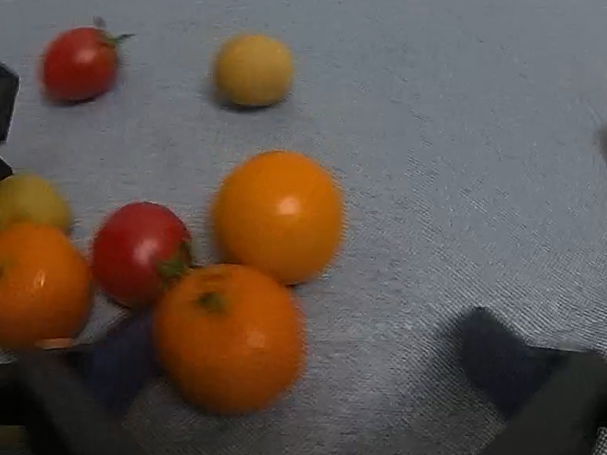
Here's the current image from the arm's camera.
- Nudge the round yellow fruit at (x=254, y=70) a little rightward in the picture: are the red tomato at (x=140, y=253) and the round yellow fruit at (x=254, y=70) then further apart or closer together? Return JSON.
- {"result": "further apart"}
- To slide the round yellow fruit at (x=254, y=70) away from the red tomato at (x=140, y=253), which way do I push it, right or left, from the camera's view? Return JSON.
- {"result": "right"}
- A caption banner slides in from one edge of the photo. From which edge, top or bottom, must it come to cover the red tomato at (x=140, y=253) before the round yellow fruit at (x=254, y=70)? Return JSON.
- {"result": "bottom"}
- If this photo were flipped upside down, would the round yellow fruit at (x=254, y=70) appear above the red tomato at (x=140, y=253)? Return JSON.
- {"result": "no"}
